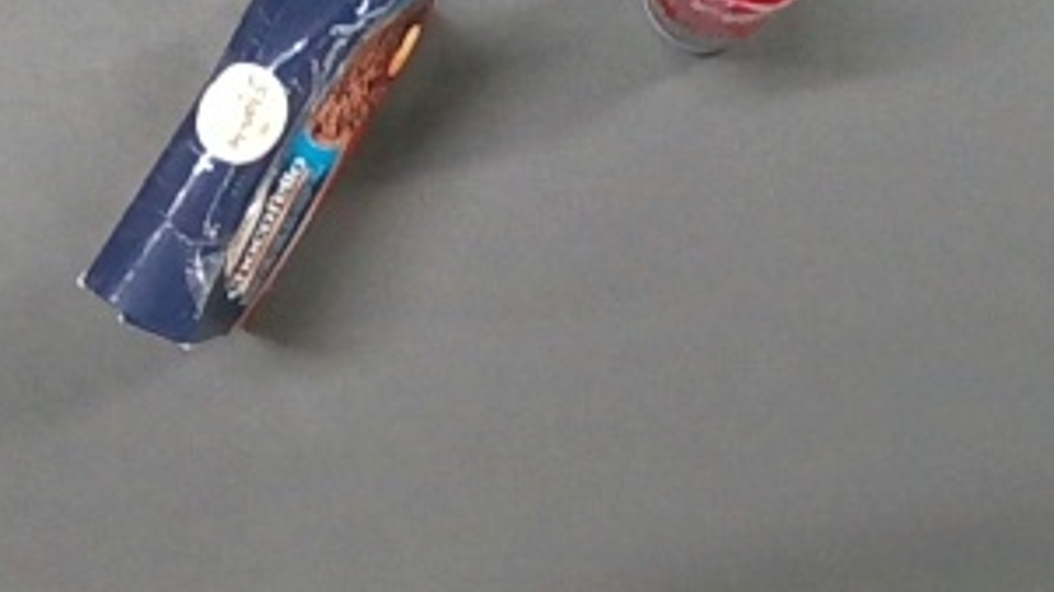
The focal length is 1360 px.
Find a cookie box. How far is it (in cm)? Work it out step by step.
Location: (309, 64)
Endpoints: (203, 88), (339, 169)
Size in the image = sqrt((339 - 203)^2 + (169 - 88)^2) = 158 px
True size: about 5.8 cm
Depth = focal length * true size / size in the image = 1360 * 5.8 / 158 = 49.9 cm
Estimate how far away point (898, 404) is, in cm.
56.9
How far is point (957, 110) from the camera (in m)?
0.547
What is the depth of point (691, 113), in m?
0.550
